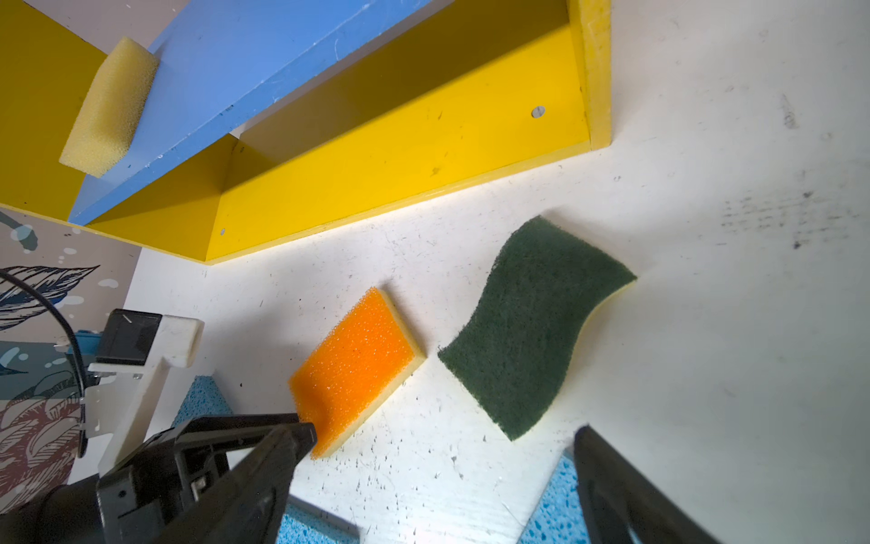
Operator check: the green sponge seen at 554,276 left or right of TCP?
right
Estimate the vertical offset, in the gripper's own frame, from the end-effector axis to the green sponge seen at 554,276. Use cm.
up 0.3 cm
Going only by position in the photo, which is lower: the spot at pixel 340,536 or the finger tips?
the spot at pixel 340,536
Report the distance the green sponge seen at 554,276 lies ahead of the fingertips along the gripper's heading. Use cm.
9.9 cm
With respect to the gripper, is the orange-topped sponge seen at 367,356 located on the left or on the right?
left
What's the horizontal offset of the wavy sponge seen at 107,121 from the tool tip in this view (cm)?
left 28.2 cm
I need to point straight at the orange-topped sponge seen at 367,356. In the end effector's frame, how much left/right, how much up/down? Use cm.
left 5.3 cm, down 7.5 cm
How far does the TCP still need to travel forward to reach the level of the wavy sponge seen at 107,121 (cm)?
22.2 cm
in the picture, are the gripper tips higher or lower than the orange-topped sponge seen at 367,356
lower
